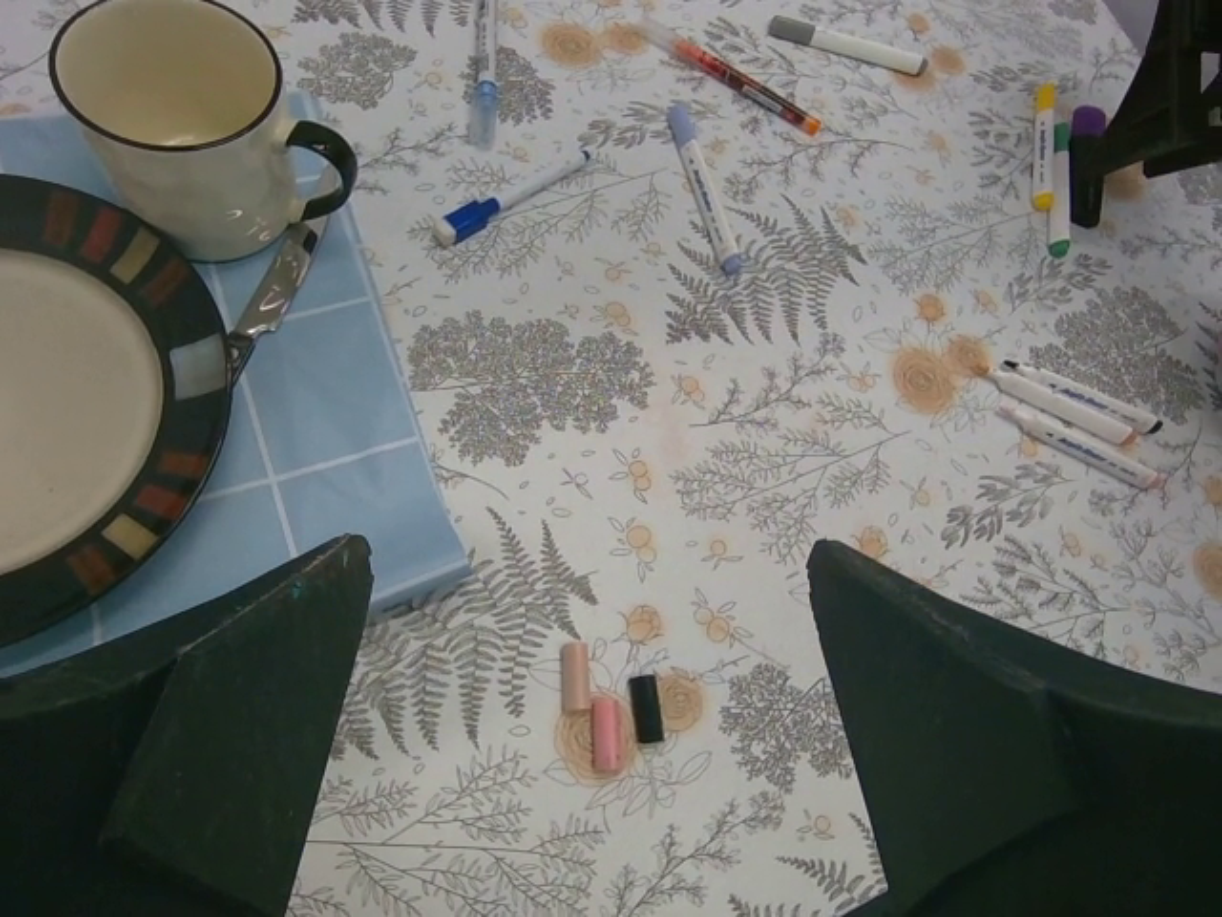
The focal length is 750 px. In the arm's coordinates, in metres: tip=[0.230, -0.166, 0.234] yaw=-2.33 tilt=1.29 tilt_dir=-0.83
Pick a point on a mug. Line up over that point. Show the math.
Mug: pixel (172, 85)
Where the gripper would land: (478, 681)
Offset right in the image ≈ -0.171 m
Offset up in the image ≈ 0.261 m
Image right, in the arm's axes = (cos(yaw), sin(yaw)) = (cos(-2.33), sin(-2.33)) = (-0.688, -0.725)
Image up, in the arm's axes = (-sin(yaw), cos(yaw)) = (0.725, -0.688)
Move = offset right · image right + offset up · image up = -0.171 · (-0.688, -0.725) + 0.261 · (0.725, -0.688) = (0.307, -0.056) m
Goal = tip + move = (0.230, -0.166) + (0.307, -0.056) = (0.537, -0.222) m
Distance to move = √(0.307² + (-0.056)²) = 0.312 m
Already lined up (within 0.02 m)? 0.312 ≥ 0.02, so no
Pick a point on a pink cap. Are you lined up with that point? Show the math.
Pink cap: pixel (604, 711)
Where the gripper would land: (478, 681)
Offset right in the image ≈ 0.057 m
Offset up in the image ≈ -0.012 m
Image right, in the arm's axes = (cos(yaw), sin(yaw)) = (cos(-2.33), sin(-2.33)) = (-0.688, -0.725)
Image up, in the arm's axes = (-sin(yaw), cos(yaw)) = (0.725, -0.688)
Move = offset right · image right + offset up · image up = 0.057 · (-0.688, -0.725) + (-0.012) · (0.725, -0.688) = (-0.048, -0.033) m
Goal = tip + move = (0.230, -0.166) + (-0.048, -0.033) = (0.182, -0.199) m
Distance to move = √((-0.048)² + (-0.033)²) = 0.058 m
Lined up (within 0.02 m)? 0.058 ≥ 0.02, so no
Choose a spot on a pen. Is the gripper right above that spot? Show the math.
Pen: pixel (680, 119)
Where the gripper would land: (478, 681)
Offset right in the image ≈ 0.103 m
Offset up in the image ≈ 0.351 m
Image right, in the arm's axes = (cos(yaw), sin(yaw)) = (cos(-2.33), sin(-2.33)) = (-0.688, -0.725)
Image up, in the arm's axes = (-sin(yaw), cos(yaw)) = (0.725, -0.688)
Move = offset right · image right + offset up · image up = 0.103 · (-0.688, -0.725) + 0.351 · (0.725, -0.688) = (0.184, -0.316) m
Goal = tip + move = (0.230, -0.166) + (0.184, -0.316) = (0.414, -0.482) m
Distance to move = √(0.184² + (-0.316)²) = 0.366 m
Lined up (within 0.02 m)? 0.366 ≥ 0.02, so no
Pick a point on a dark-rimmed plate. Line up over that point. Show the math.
Dark-rimmed plate: pixel (111, 329)
Where the gripper would land: (478, 681)
Offset right in the image ≈ -0.183 m
Offset up in the image ≈ 0.149 m
Image right, in the arm's axes = (cos(yaw), sin(yaw)) = (cos(-2.33), sin(-2.33)) = (-0.688, -0.725)
Image up, in the arm's axes = (-sin(yaw), cos(yaw)) = (0.725, -0.688)
Move = offset right · image right + offset up · image up = -0.183 · (-0.688, -0.725) + 0.149 · (0.725, -0.688) = (0.234, 0.030) m
Goal = tip + move = (0.230, -0.166) + (0.234, 0.030) = (0.464, -0.136) m
Distance to move = √(0.234² + 0.030²) = 0.236 m
Already lined up (within 0.02 m)? 0.236 ≥ 0.02, so no
